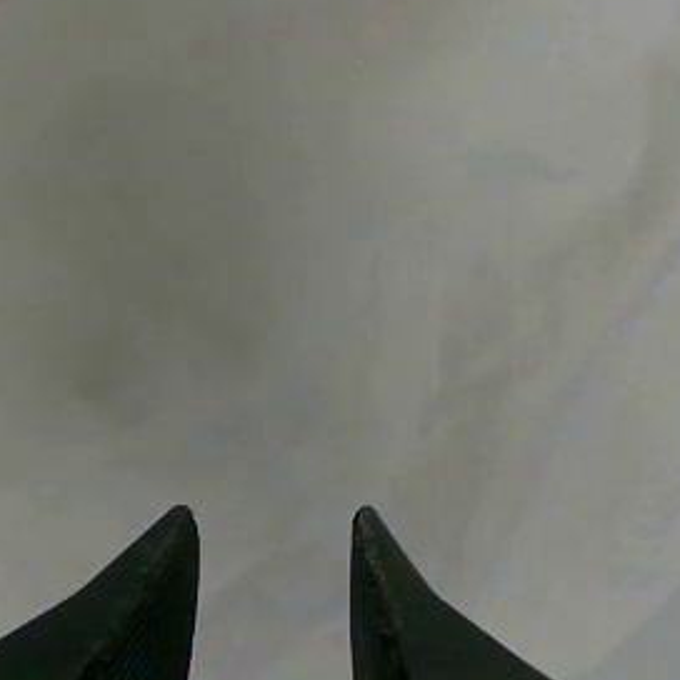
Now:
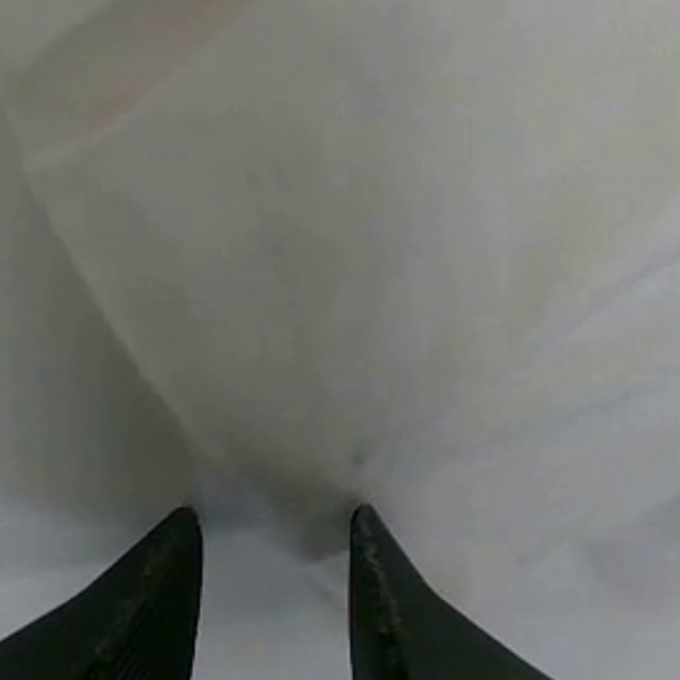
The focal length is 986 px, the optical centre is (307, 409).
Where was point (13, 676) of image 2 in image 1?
on the gripper
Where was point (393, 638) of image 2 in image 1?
on the gripper
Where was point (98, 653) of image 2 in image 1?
on the gripper
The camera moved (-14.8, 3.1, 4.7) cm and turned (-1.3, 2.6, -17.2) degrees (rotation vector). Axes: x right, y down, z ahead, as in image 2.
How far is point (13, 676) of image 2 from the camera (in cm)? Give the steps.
Match in image 1: it moves with the camera, so can't triangulate
Estimated depth ≈ 8.4 cm
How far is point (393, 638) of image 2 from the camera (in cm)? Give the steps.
Match in image 1: it moves with the camera, so can't triangulate
Estimated depth ≈ 9.4 cm
